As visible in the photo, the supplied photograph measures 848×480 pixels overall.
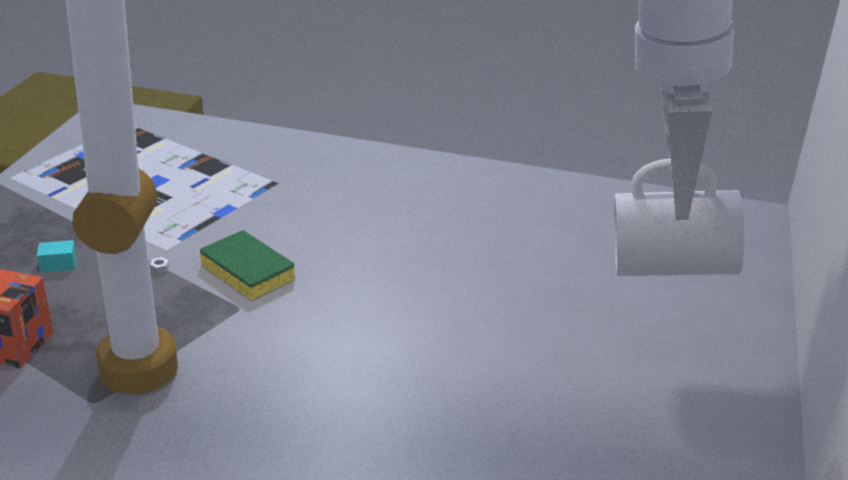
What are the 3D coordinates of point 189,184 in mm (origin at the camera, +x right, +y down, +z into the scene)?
(-318, -75, 1430)

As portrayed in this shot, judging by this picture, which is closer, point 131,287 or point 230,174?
point 131,287

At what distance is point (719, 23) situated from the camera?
0.816 metres

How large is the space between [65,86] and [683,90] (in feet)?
9.005

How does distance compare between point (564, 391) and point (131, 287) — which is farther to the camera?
point (564, 391)

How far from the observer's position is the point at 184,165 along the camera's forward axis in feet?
4.837

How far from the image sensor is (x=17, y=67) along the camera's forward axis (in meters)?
4.005

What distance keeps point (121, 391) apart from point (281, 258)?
0.859ft

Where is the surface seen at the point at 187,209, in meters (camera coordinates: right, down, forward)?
(-0.309, -0.040, 1.375)

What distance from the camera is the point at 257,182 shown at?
144.1cm

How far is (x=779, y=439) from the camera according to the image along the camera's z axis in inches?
41.21

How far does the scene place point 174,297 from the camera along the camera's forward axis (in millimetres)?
1211

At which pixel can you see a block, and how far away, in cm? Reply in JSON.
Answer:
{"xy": [56, 256], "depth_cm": 123.6}

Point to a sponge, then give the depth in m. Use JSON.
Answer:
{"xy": [247, 264], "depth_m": 1.230}

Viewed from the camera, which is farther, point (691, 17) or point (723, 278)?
point (723, 278)

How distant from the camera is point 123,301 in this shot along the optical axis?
3.353 feet

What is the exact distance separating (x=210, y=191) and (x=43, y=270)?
258mm

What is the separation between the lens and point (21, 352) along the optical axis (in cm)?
109.2

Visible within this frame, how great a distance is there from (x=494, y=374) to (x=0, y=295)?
516 millimetres
